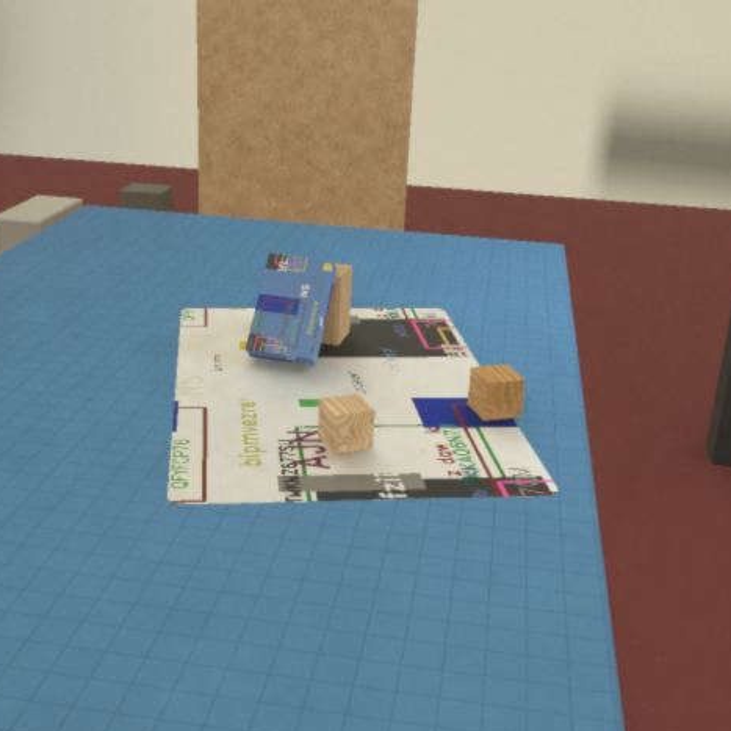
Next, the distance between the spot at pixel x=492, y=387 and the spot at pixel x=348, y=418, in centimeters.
10.8
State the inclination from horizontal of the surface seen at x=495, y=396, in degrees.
90
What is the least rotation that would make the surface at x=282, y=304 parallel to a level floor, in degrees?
49
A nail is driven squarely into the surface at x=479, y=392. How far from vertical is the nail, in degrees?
89
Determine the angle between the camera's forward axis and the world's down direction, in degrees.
68
